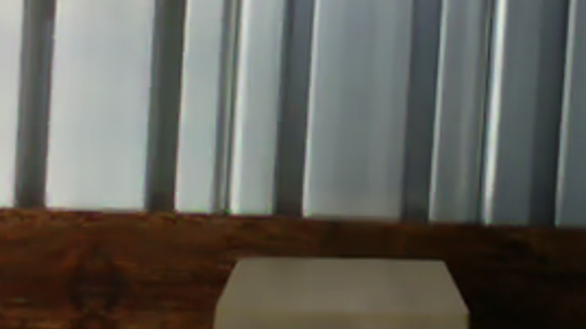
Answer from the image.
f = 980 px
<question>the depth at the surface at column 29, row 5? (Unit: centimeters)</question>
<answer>about 30.8 centimeters</answer>
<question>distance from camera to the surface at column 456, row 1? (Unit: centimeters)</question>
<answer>about 30.1 centimeters</answer>
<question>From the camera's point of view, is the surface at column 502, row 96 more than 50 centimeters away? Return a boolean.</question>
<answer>false</answer>
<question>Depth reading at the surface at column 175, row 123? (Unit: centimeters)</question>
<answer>about 31.0 centimeters</answer>
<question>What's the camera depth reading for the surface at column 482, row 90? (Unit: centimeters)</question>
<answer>about 30.4 centimeters</answer>
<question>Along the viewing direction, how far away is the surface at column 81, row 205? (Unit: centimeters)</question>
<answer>about 31.4 centimeters</answer>
